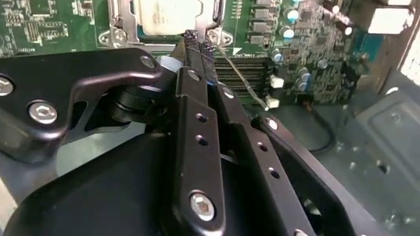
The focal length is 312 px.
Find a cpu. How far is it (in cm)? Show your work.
Location: (168, 3)
Edge pixels: (134, 5), (200, 5)
Span in pixels = 200 − 134 = 66 px
True span ≈ 4.7 cm
Depth = focal length × true span ÷ span in pixels = 312 × 4.7 ÷ 66 = 22.2 cm
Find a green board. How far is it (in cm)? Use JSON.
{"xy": [37, 7], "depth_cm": 22.5}
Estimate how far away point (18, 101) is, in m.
0.070
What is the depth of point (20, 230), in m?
0.051
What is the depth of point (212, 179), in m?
0.070
